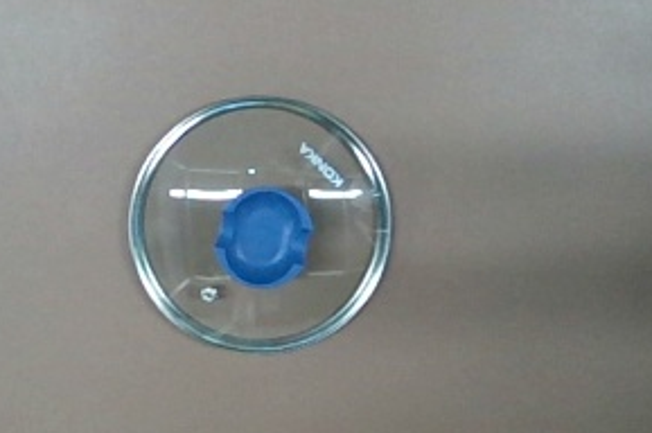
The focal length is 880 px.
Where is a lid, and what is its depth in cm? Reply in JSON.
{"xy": [260, 226], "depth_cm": 53.5}
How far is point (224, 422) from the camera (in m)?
0.596
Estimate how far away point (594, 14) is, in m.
0.572
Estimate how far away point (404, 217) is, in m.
0.584
